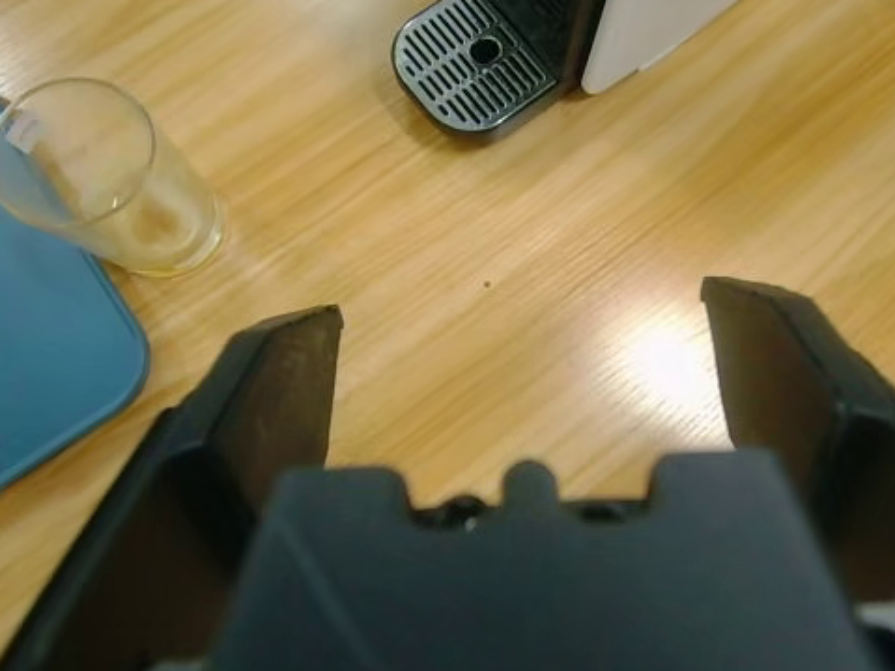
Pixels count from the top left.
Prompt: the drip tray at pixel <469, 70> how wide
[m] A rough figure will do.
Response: 0.09 meters

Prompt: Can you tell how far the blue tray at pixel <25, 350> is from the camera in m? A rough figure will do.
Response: 0.30 meters

